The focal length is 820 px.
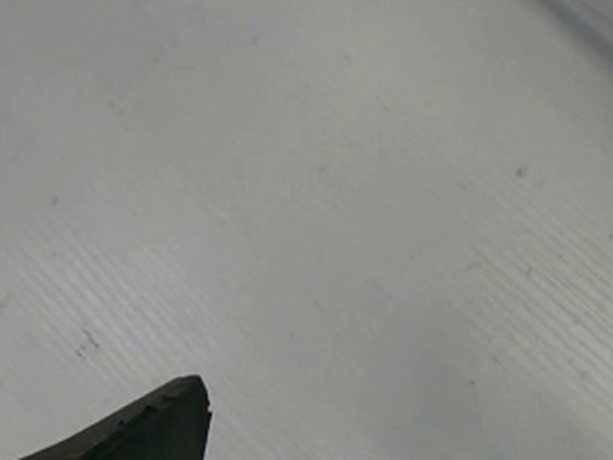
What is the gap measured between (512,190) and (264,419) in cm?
12.0

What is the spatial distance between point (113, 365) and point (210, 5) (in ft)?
0.454

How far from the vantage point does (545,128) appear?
28.9cm

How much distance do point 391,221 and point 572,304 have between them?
7.1cm

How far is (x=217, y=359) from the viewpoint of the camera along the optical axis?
11.91 inches

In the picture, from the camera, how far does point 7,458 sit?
314mm

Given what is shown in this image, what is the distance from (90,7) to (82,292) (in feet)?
0.356

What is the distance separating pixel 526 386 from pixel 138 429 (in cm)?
18.5

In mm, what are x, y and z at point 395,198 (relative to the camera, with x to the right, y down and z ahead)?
(33, -11, 297)

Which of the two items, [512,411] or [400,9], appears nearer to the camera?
[512,411]

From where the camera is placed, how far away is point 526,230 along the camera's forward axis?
0.285 m

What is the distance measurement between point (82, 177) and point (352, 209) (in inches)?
4.02

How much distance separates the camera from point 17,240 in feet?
1.070

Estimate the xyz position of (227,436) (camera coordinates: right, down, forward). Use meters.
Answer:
(-0.027, 0.073, 0.297)

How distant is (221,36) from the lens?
1.054 ft

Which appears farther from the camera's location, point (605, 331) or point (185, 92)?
point (185, 92)

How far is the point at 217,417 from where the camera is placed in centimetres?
29.9

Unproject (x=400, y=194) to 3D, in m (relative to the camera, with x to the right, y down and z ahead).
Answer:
(0.034, -0.013, 0.297)

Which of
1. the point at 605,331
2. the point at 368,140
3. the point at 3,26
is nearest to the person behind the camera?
the point at 605,331

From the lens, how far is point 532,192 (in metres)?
0.287

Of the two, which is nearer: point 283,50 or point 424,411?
point 424,411

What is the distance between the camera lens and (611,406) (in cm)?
26.9

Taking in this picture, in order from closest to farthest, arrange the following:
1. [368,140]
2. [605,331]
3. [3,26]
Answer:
[605,331] → [368,140] → [3,26]
